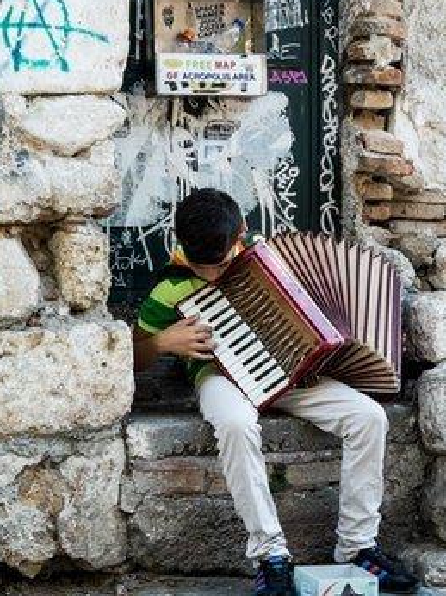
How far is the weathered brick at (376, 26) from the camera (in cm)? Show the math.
Edge pixels: (348, 30), (405, 30)
Actual size: about 21.7 cm
Size in pixels = 405 - 348 = 57 px
Focal length: about 1340 px
Depth = focal length * actual size / size in pixels = 1340 * 21.7 / 57 = 510.1 cm
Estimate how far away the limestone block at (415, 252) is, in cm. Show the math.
Edge pixels: (394, 244), (438, 244)
Actual size: about 17.3 cm
Size in pixels = 438 - 394 = 44 px
Depth = focal length * actual size / size in pixels = 1340 * 17.3 / 44 = 526.9 cm
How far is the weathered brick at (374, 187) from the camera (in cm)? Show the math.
Edge pixels: (354, 182), (393, 195)
Actual size: about 16.5 cm
Size in pixels = sqrt((393 - 354)^2 + (195 - 182)^2) = 41 px
Depth = focal length * actual size / size in pixels = 1340 * 16.5 / 41 = 539.3 cm
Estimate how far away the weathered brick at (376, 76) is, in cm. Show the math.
Edge pixels: (342, 74), (403, 77)
Actual size: about 23.6 cm
Size in pixels = sqrt((403 - 342)^2 + (77 - 74)^2) = 61 px
Depth = focal length * actual size / size in pixels = 1340 * 23.6 / 61 = 518.4 cm
